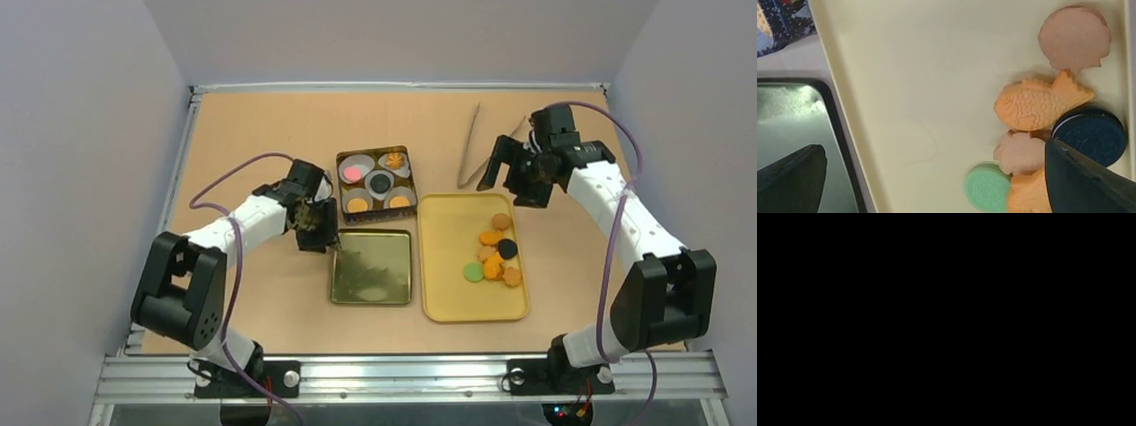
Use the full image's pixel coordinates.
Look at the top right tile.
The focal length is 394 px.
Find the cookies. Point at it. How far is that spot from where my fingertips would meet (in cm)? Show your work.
Where the fingertips would meet: pixel (933, 151), depth ≈ 14.9 cm
Cookies: pixel (1058, 128), depth ≈ 25.3 cm
Ahead = object depth − fingertip depth = 25.3 − 14.9 = 10.4 cm
Right of the fingertips ≈ 7.7 cm
Down from the fingertips ≈ -0.1 cm
Distance = √(ahead² + right² + down²) = √(10.4² + 7.7² + (-0.1)²) = 12.9 cm
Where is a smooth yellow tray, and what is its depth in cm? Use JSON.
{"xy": [926, 58], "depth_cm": 29.2}
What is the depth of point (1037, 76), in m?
0.264
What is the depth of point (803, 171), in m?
0.126
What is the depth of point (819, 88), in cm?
34.4
